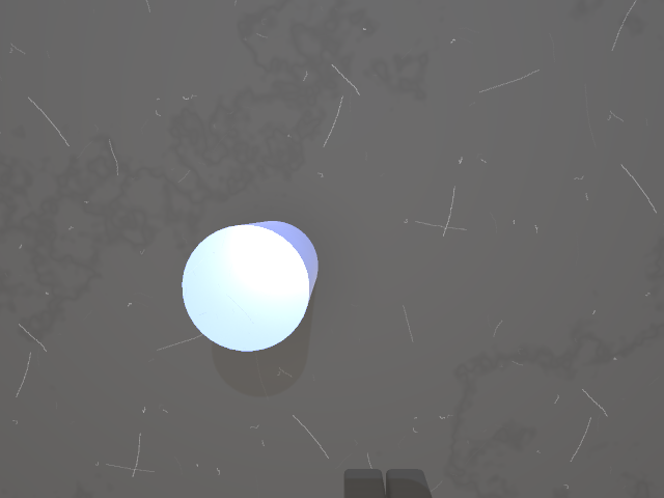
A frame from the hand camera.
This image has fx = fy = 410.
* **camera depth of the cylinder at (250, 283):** 7 inches
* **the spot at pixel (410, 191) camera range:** 9 inches
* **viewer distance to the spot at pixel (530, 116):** 9 inches
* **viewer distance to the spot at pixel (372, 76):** 9 inches
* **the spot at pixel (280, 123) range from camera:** 9 inches
